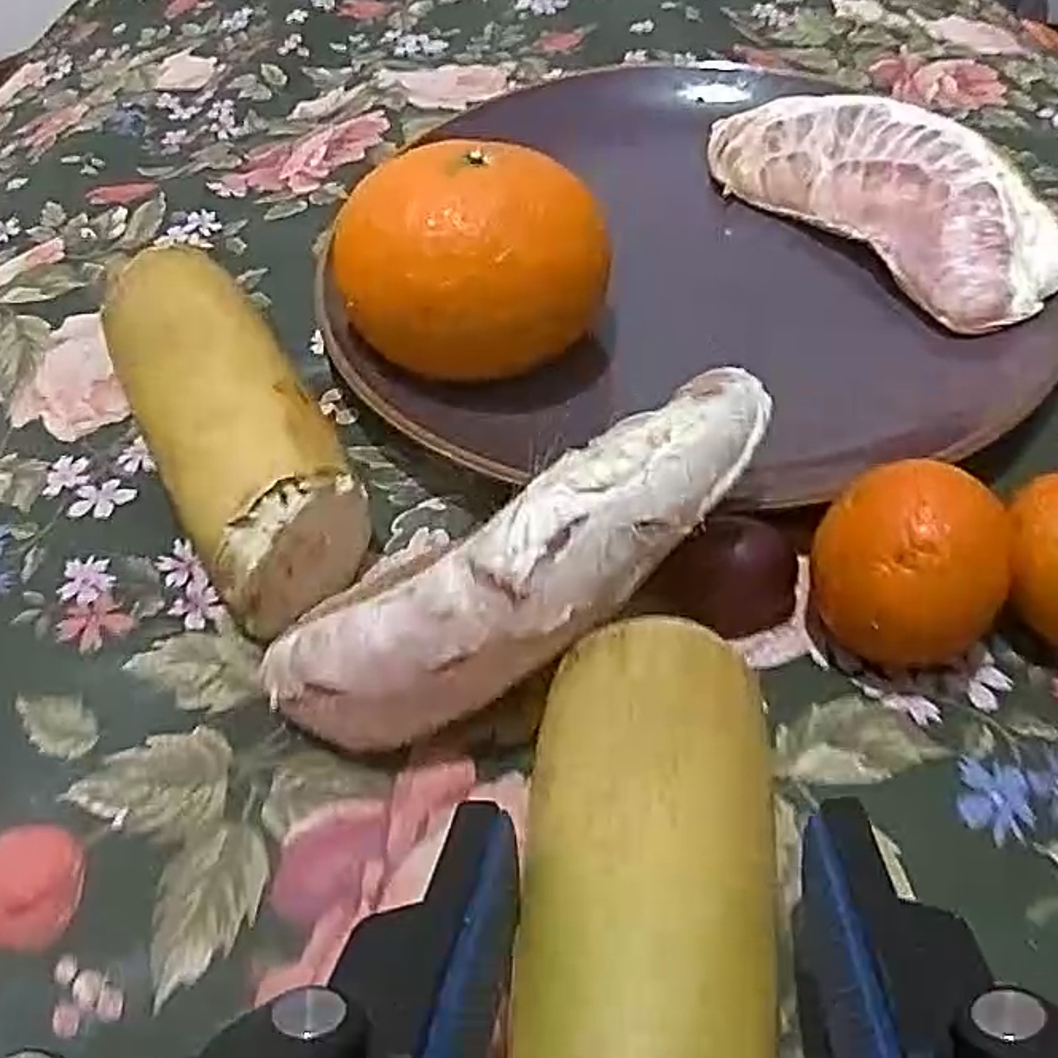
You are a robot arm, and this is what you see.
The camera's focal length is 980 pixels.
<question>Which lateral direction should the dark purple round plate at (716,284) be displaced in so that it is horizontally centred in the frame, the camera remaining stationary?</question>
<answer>left</answer>
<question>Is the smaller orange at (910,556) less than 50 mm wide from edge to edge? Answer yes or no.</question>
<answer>yes</answer>
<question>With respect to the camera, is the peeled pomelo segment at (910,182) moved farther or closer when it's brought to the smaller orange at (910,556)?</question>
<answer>closer</answer>
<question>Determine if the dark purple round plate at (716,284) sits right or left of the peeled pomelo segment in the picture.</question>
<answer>left</answer>
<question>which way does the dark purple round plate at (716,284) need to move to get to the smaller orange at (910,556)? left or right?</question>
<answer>right</answer>
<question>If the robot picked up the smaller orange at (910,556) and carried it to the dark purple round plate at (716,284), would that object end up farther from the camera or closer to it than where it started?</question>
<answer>farther</answer>
